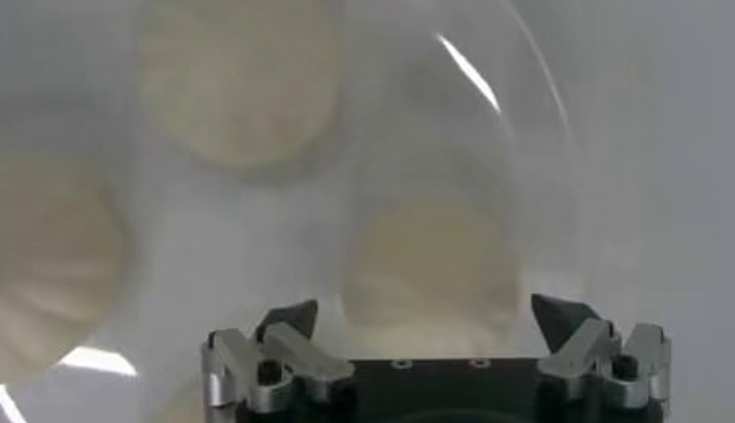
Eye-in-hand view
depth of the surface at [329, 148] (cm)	23.3
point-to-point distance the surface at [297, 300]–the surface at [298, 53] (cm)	10.4
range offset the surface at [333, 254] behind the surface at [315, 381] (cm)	8.5
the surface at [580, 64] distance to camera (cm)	26.2
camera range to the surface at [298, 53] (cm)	22.5
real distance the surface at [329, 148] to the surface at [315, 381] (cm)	10.9
